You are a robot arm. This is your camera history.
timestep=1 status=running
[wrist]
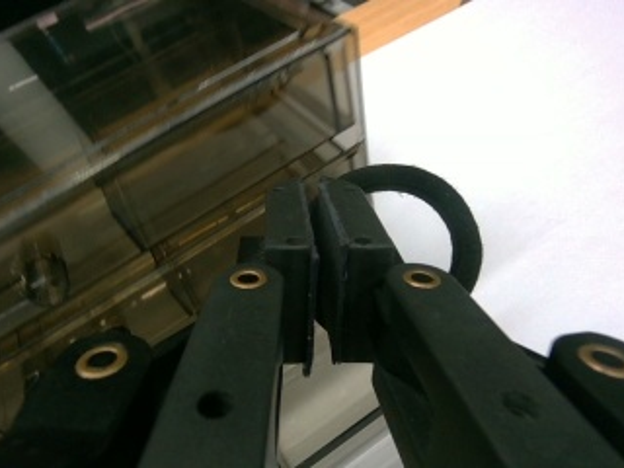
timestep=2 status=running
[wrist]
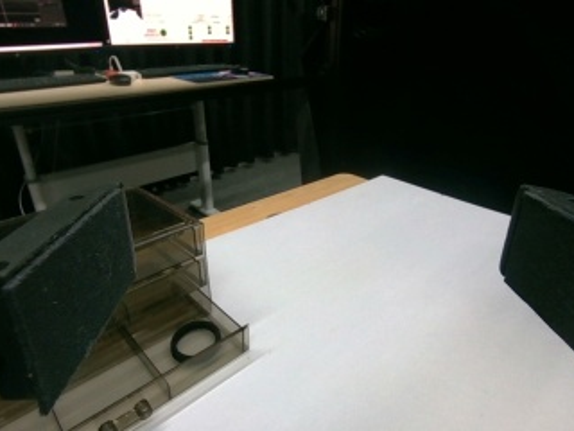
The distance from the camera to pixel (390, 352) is 34.3 cm.
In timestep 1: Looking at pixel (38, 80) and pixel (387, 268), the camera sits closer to pixel (387, 268).
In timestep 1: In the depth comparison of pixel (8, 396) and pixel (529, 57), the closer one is pixel (8, 396).
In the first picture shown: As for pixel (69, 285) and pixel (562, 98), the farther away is pixel (562, 98).
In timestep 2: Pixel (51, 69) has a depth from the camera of 146.5 cm.
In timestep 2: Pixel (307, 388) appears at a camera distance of 30.7 cm.
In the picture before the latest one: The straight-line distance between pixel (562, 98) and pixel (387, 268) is 20.4 cm.
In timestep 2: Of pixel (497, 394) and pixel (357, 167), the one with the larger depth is pixel (357, 167).
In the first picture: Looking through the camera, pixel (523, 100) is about 23.5 cm away.
